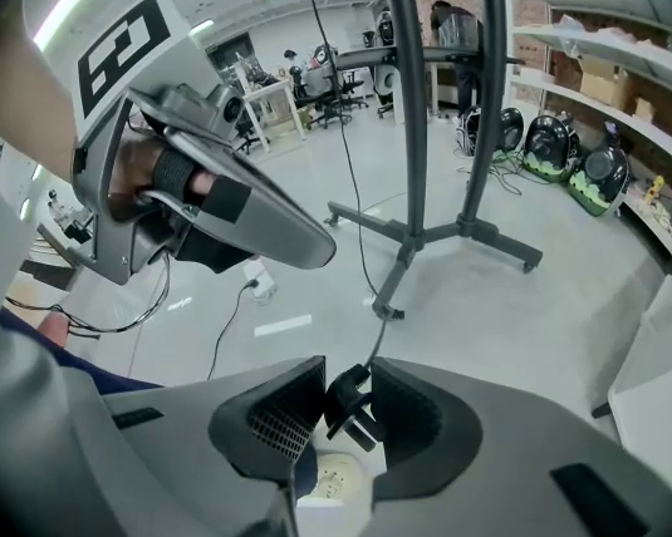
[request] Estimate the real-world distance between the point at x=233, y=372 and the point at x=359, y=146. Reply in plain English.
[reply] 74 in
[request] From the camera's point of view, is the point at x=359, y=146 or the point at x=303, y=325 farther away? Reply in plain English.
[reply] The point at x=359, y=146 lies farther out.
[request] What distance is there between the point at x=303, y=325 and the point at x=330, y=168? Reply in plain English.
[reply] Straight line: 48 in.
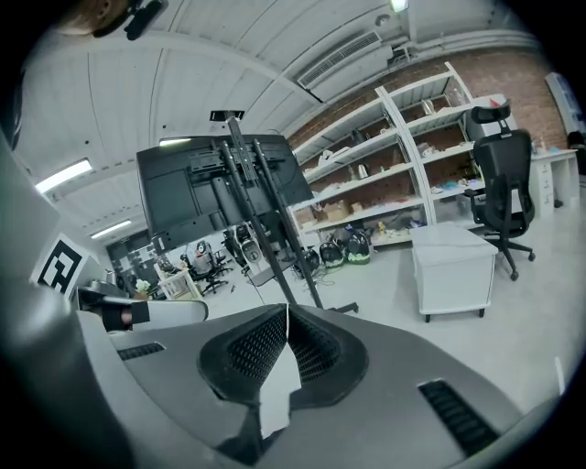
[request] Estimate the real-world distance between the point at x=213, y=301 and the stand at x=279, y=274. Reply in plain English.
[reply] 89 in
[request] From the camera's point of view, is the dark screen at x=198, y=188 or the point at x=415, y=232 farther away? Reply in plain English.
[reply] The point at x=415, y=232 lies farther out.
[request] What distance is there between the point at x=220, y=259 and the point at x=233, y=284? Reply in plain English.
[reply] Straight line: 54 in.
